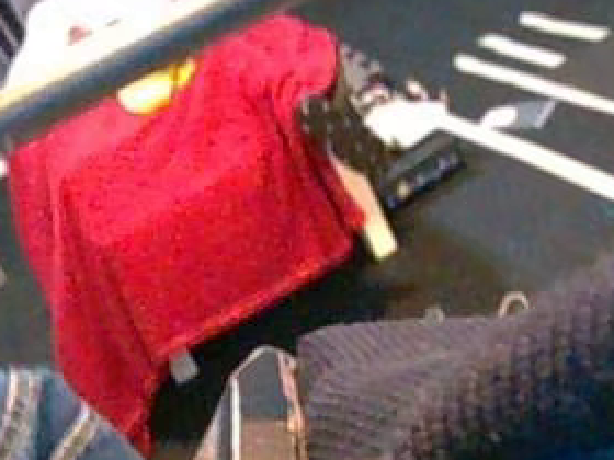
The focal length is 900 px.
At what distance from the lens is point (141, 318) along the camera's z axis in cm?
133.6

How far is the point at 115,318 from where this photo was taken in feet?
4.52

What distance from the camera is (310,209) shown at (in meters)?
1.39

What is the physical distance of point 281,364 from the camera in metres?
0.09

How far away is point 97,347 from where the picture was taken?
1.43 metres

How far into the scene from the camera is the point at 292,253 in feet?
4.58

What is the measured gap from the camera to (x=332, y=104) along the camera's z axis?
1.31 metres

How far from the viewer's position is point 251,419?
8.1 centimetres
